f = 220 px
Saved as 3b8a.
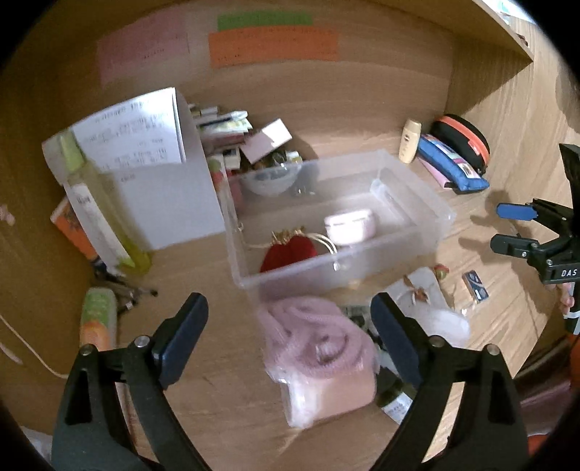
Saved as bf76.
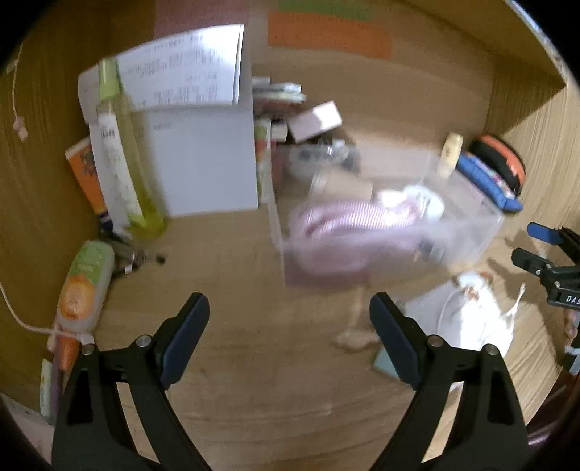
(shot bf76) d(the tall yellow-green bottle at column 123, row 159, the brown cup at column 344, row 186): 23 centimetres
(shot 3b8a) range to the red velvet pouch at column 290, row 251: 25 centimetres
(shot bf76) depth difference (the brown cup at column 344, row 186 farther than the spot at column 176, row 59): 10 centimetres
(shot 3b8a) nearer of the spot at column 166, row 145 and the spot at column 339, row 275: the spot at column 166, row 145
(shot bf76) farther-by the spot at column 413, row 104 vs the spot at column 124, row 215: 10 centimetres
